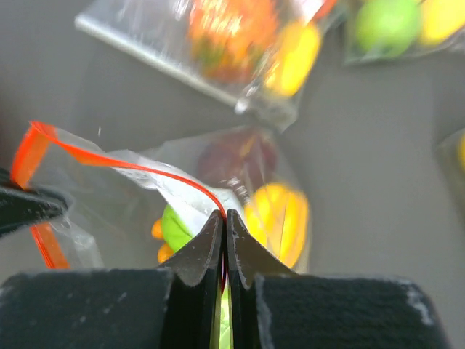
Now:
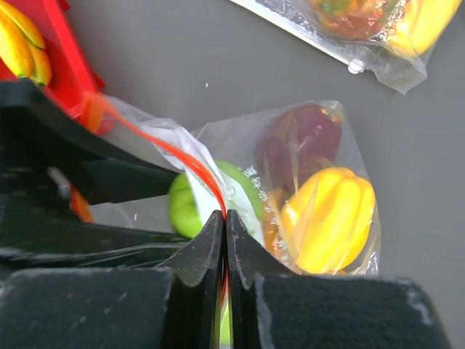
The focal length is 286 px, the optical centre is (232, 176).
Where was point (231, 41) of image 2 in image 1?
[121, 84]
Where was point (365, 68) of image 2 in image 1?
[249, 108]
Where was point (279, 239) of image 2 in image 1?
hidden
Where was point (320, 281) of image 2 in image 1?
on the gripper
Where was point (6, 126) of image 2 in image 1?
out of view
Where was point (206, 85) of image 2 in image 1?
[98, 131]
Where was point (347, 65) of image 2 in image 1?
[233, 106]
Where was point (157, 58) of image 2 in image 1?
[41, 104]
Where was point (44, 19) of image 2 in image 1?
out of view
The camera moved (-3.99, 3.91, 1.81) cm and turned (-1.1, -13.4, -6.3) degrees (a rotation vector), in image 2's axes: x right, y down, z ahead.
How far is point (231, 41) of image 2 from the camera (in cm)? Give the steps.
Match in image 1: (121, 84)
Lens distortion: small
With the camera's turn undone = (121, 84) rotated by (1.1, 13.4, 6.3) degrees = (202, 76)
Disparity in y = 76 - 41 = 35 px
Pixels from centre = 76 - 176 = -100 px
Depth = (focal length * move down - pixels from centre * move ahead) / disparity = (286 * 3.91 - (-100) * 1.81) / 35 = (1118.26 - (-181)) / 35 = 1299.26 / 35 = 37.1 cm
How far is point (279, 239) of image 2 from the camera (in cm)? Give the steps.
Match in image 1: hidden, so can't triangulate
Depth: about 25.7 cm
